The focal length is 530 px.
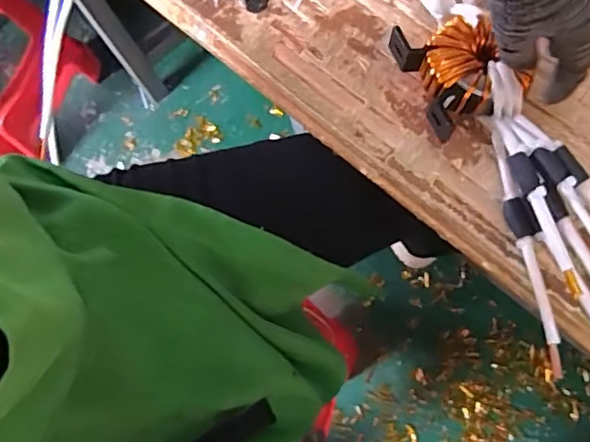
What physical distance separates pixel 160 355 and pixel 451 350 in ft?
2.392

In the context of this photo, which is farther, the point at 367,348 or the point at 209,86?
the point at 209,86

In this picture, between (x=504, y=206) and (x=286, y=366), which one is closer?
(x=504, y=206)

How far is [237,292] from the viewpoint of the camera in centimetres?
51.6

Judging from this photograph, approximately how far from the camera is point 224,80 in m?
1.338

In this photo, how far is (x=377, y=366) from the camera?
1.063 metres

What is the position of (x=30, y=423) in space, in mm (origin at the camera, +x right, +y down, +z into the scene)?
(-144, 113, 345)

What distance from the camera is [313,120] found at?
468 mm

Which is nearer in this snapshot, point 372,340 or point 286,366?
point 286,366

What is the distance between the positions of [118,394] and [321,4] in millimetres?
358

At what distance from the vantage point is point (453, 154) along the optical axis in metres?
0.425

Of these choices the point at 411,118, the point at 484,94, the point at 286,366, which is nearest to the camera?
the point at 484,94

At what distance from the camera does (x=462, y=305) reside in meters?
1.084

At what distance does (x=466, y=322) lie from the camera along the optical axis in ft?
3.522

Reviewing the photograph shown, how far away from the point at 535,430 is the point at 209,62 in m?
1.115

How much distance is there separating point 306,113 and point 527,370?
0.815 meters

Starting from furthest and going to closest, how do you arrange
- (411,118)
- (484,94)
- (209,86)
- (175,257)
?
1. (209,86)
2. (175,257)
3. (411,118)
4. (484,94)

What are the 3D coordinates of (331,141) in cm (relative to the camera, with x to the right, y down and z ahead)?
(3.3, -6.9, 46.4)

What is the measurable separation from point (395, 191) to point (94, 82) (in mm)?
1100

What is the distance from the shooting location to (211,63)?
4.510 feet

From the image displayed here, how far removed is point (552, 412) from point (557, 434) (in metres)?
0.040

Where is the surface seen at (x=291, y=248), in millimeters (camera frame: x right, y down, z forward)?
(0, 25, 514)

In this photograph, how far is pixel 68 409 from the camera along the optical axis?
390 millimetres
